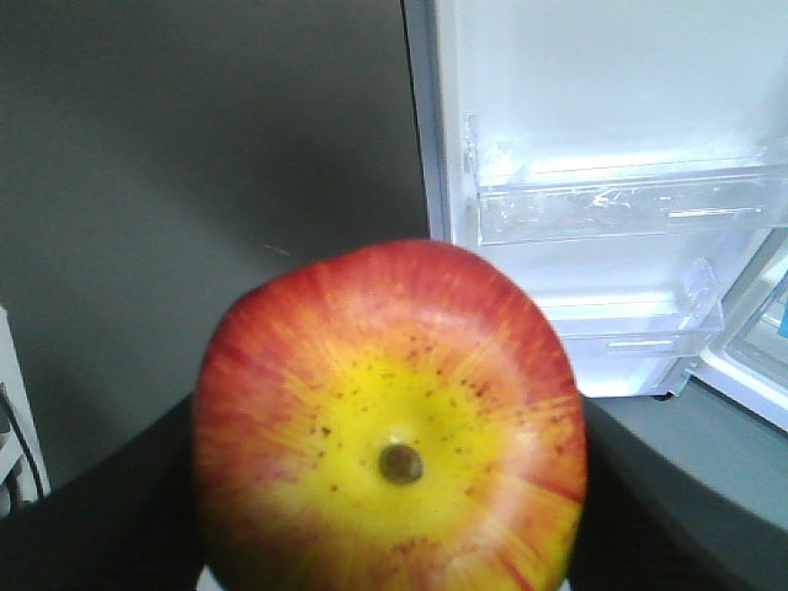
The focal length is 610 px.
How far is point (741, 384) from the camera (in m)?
1.059
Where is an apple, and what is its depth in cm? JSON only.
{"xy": [389, 431], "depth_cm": 8.8}
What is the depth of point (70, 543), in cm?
6.7
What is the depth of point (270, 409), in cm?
8.1
